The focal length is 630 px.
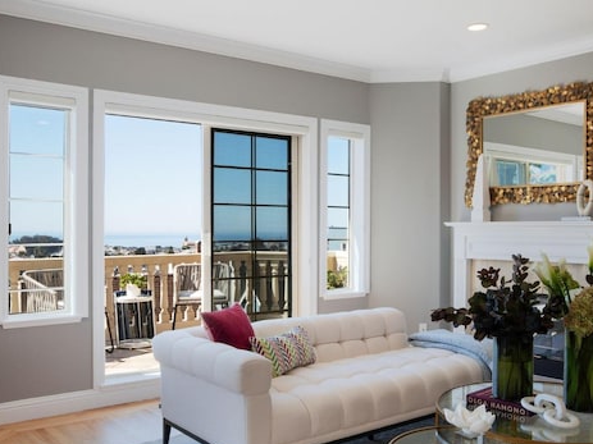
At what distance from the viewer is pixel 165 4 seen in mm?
4215

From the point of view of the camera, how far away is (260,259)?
5570mm

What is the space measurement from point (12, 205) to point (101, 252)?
2.17ft

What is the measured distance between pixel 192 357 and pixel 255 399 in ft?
1.68

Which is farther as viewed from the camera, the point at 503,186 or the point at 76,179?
the point at 503,186

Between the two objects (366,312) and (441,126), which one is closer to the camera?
(366,312)

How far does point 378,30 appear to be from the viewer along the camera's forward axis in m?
4.71

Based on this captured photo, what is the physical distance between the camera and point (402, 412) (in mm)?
3364

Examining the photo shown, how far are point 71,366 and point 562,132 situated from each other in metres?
4.12

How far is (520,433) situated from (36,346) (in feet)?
10.4

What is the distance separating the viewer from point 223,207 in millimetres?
5317

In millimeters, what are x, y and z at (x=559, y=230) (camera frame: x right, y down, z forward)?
(2044, 70, 4797)

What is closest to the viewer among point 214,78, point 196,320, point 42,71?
point 42,71

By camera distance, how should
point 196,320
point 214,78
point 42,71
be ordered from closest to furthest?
point 42,71, point 214,78, point 196,320

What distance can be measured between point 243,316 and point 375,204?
2.73 metres

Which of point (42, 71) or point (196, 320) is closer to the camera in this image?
point (42, 71)

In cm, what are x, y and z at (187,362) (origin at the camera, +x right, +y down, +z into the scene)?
(-56, 73, 324)

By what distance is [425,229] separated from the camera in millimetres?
5758

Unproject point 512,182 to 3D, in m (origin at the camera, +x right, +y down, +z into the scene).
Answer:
(1.86, -0.34, 5.32)

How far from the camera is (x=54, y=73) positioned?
4.31 metres

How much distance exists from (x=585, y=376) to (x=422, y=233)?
312cm

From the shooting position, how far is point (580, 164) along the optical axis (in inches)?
191

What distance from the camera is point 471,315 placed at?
281 cm
